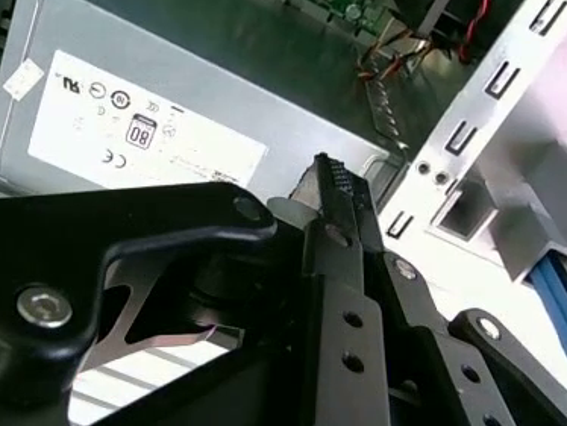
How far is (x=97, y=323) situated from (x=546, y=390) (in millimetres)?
73

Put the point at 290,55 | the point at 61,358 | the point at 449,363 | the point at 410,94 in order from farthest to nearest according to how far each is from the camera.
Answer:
the point at 410,94 → the point at 290,55 → the point at 449,363 → the point at 61,358

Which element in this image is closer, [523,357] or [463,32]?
[523,357]

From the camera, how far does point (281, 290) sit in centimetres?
11.2

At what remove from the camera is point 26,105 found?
0.692 ft

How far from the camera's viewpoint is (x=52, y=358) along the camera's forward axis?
6.8cm

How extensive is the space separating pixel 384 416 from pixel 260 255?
44mm

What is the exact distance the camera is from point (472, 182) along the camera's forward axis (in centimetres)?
37.3

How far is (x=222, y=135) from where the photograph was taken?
0.699ft

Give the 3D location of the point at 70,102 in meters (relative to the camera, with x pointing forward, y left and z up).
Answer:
(0.210, 0.074, 0.038)

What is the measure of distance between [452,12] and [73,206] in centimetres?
14.1

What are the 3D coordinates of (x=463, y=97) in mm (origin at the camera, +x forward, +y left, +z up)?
(188, -56, 36)

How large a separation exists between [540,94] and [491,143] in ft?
0.129

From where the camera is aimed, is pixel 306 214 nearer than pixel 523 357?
No

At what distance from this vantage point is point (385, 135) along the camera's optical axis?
224mm

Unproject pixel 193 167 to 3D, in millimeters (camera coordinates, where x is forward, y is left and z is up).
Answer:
(220, 33, 16)

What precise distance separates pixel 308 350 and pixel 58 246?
0.124 ft

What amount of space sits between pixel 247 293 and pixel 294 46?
0.184 m

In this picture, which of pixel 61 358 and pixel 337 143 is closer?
pixel 61 358

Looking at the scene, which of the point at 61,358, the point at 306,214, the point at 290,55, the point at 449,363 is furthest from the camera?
the point at 290,55

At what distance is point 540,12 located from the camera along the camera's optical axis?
0.173 m

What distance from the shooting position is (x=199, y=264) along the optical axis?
0.108 m

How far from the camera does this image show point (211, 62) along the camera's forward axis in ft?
0.660
